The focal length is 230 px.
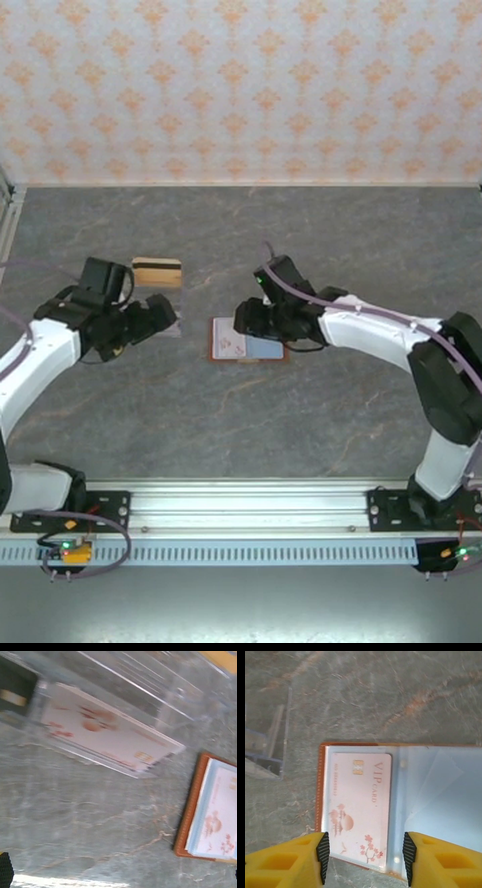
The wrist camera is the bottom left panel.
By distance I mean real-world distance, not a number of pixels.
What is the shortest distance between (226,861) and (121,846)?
0.14m

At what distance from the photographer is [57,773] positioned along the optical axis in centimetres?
17.4

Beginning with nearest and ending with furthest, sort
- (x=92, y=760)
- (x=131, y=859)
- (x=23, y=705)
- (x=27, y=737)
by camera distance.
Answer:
(x=23, y=705) < (x=27, y=737) < (x=92, y=760) < (x=131, y=859)

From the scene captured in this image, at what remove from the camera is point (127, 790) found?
0.20 meters

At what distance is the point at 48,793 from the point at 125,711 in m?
0.09

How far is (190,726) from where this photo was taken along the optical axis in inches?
8.61

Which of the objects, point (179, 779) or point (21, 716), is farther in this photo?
point (179, 779)

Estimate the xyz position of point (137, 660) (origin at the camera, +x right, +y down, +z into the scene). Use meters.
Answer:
(0.015, -0.089, 0.192)

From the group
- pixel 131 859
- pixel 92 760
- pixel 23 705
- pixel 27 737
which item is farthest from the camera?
pixel 131 859

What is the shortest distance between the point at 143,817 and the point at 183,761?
0.07 metres

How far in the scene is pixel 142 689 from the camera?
19.6cm

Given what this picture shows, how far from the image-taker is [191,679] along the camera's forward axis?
21.5cm

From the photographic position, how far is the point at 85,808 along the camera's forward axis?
0.18 meters

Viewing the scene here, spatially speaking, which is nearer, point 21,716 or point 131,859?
point 21,716

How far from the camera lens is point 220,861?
0.822 ft

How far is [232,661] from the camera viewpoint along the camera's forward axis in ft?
0.42

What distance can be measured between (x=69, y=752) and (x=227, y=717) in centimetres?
16.5

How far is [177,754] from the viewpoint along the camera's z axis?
215mm

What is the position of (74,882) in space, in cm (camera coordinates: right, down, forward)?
(-3.6, 9.3, 18.6)

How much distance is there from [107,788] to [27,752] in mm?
67

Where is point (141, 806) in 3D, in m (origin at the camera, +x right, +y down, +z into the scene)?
(0.020, 0.033, 0.205)

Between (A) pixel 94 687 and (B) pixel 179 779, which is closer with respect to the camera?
(A) pixel 94 687
